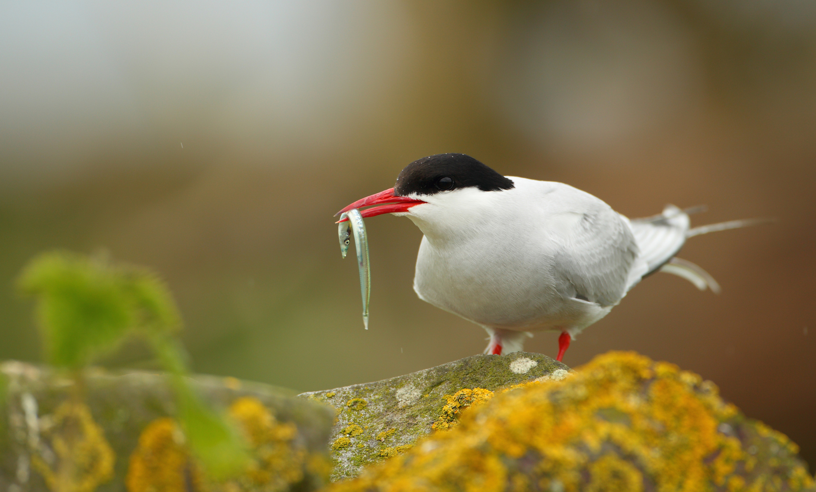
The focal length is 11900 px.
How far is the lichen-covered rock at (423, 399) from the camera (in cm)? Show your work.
Edge pixels: (335, 426), (566, 373)
Real span ≈ 10.4 cm
Span in the image = √((566 − 335)² + (426 − 373)²) = 237 px
Depth = focal length × real span ÷ span in the image = 11900 × 10.4 ÷ 237 = 522.2 cm
